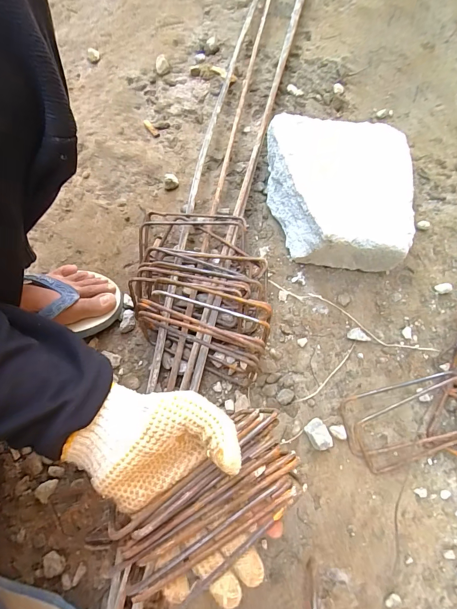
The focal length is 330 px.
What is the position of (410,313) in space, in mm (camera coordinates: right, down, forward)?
(248, 12, 449)

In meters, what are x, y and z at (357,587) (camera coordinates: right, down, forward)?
(0.140, 0.309, 0.360)

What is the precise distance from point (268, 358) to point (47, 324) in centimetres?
26.2

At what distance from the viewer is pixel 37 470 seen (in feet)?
1.276

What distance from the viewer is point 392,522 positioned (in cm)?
38.0

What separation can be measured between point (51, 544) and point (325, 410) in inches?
13.74

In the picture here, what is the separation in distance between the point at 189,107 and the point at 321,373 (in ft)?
1.645

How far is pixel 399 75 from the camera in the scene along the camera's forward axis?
60.6 centimetres

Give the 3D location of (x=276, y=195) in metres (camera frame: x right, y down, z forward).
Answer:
(0.070, -0.157, 0.477)

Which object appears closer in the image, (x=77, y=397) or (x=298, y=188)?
(x=77, y=397)

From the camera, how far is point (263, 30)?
617 mm

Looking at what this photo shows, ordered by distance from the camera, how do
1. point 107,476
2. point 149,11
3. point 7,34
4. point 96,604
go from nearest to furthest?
point 7,34, point 107,476, point 96,604, point 149,11

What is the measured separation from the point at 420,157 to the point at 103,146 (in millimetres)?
527

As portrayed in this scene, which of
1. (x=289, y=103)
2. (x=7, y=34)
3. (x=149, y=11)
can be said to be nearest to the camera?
(x=7, y=34)

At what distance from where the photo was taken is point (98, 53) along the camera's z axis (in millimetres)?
636

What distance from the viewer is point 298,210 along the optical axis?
0.439 meters

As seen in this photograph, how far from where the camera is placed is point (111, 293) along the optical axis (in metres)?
0.449

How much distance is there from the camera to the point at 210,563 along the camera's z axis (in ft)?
0.804

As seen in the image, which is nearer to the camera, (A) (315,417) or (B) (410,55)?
(A) (315,417)

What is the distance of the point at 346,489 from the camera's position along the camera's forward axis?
38.8cm

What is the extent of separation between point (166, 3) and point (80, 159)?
15.58 inches

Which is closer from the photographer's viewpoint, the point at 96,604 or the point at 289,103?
the point at 96,604

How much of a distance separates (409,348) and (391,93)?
1.527ft
